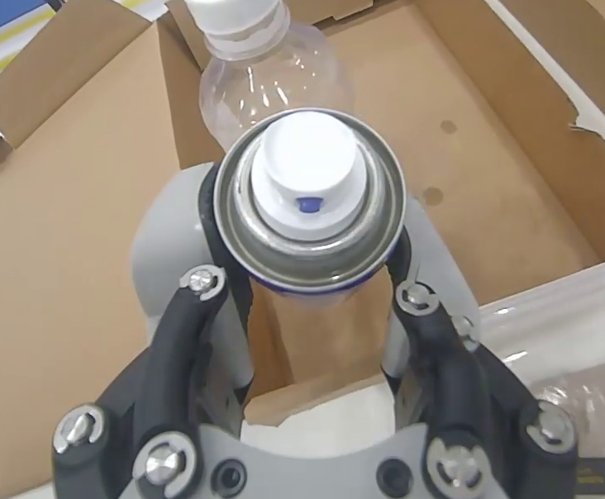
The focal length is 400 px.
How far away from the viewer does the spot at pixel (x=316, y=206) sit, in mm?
92
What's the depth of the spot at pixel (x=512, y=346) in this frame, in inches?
8.9
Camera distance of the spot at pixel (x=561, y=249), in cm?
23.2
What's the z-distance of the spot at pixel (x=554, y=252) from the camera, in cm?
23.3
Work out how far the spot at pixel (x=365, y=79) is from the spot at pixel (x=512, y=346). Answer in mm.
220
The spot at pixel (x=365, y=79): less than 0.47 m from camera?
yes
